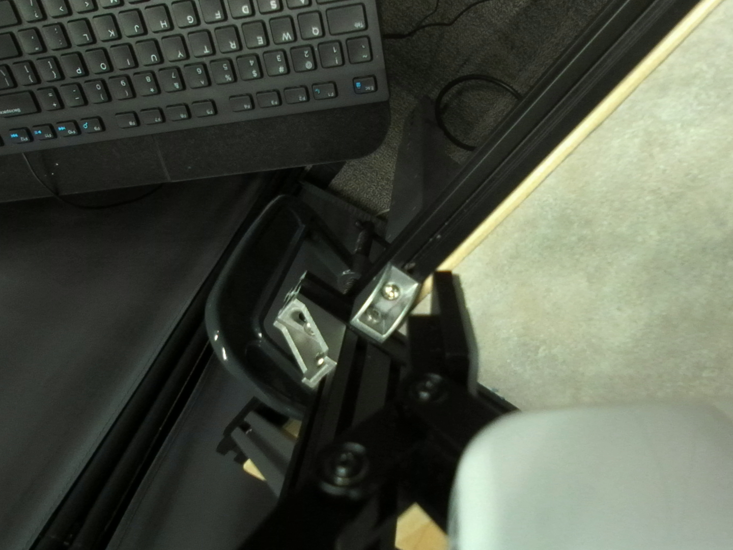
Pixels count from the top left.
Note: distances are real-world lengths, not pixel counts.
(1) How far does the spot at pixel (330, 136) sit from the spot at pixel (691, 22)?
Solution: 25.5 cm.
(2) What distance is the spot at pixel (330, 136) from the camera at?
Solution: 40.2 cm.
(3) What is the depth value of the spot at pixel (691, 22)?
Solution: 19.1 cm.
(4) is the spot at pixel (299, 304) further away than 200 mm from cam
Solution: Yes.
